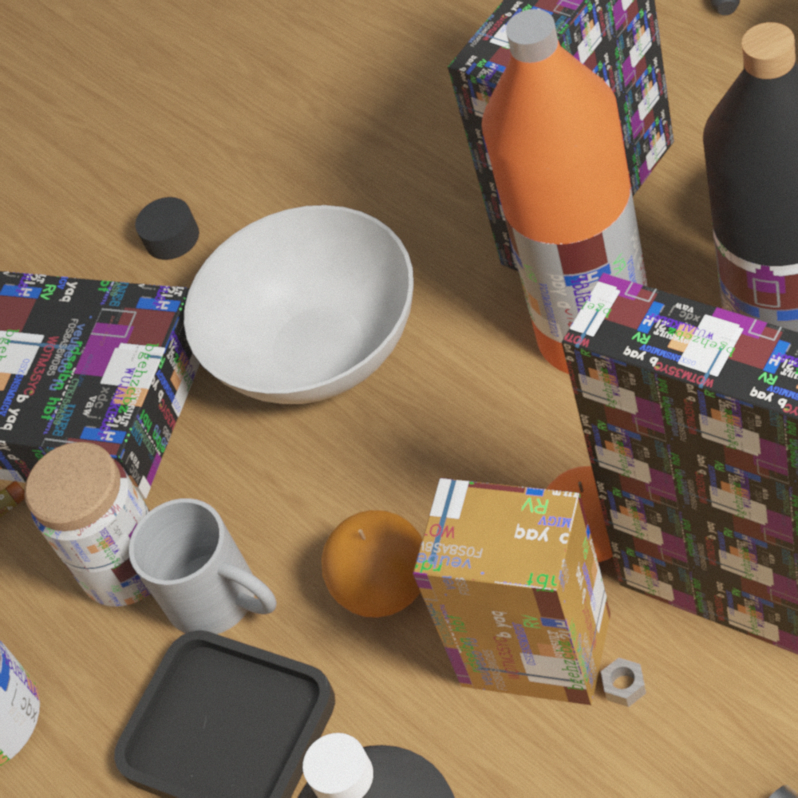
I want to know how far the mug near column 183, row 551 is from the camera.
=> 1.29 metres
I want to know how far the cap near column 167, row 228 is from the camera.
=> 1.47 metres
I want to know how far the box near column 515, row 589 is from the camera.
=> 1.06 metres
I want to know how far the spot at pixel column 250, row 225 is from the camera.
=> 1.39 metres
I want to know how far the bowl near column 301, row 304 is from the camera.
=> 1.41 metres
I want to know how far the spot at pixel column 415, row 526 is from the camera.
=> 1.28 metres
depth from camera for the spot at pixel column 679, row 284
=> 1.35 metres
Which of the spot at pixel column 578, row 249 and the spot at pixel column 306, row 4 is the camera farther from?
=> The spot at pixel column 306, row 4
